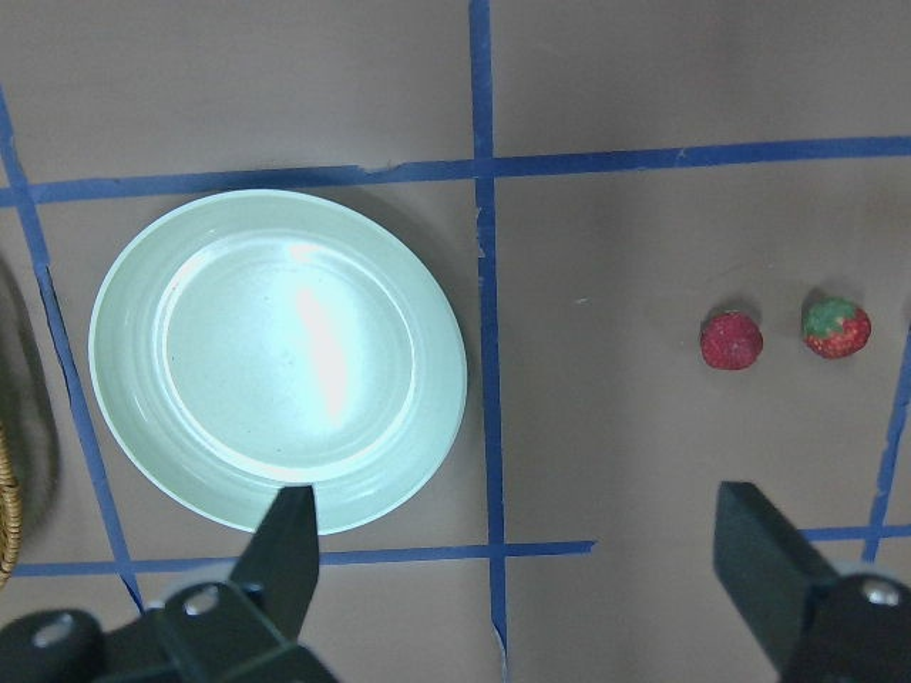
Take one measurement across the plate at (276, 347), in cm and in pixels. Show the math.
Real size ≈ 19.4 cm
Edges: (88, 353), (464, 368)
Apparent size = √((464 − 88)² + (368 − 353)²) = 376 px
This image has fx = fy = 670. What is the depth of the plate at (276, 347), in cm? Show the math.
Depth = focal length × real size ÷ apparent size = 670 × 19.4 ÷ 376 = 34.6 cm
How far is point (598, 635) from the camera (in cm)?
44.6
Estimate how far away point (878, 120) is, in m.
0.33
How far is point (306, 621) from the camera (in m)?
0.44
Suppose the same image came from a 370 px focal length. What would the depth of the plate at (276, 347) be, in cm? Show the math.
Depth = focal length × real size ÷ apparent size = 370 × 19.4 ÷ 376 = 19.1 cm
